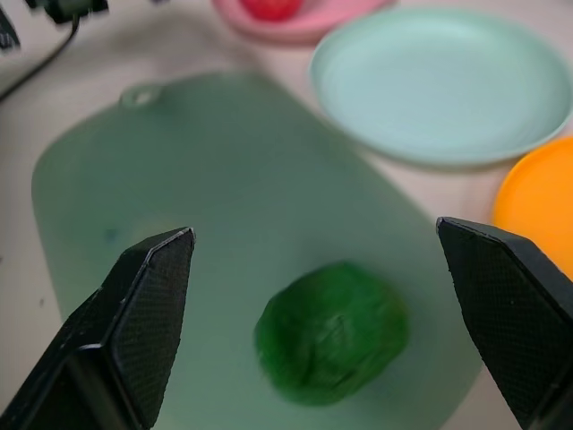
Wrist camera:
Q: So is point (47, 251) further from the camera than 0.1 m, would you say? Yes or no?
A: Yes
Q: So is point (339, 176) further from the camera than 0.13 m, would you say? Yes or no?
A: Yes
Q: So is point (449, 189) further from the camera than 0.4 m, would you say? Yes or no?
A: No
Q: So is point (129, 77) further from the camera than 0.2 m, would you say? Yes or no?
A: Yes
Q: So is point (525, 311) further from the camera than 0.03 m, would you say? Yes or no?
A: Yes
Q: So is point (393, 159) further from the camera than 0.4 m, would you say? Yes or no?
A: No
